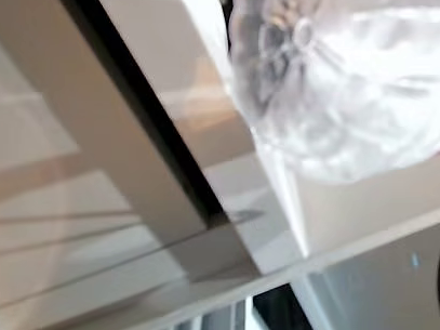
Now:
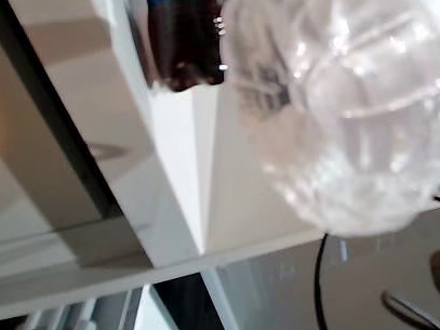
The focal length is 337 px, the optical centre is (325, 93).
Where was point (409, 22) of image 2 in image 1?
moved
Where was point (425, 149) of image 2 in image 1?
moved
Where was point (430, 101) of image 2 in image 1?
moved
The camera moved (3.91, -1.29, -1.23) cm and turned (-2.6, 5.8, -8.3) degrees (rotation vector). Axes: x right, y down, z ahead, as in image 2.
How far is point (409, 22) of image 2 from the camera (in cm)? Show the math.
Match in image 1: it moved, so can't triangulate
Estimated depth ≈ 8.5 cm
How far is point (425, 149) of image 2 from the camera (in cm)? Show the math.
Match in image 1: it moved, so can't triangulate
Estimated depth ≈ 9.2 cm
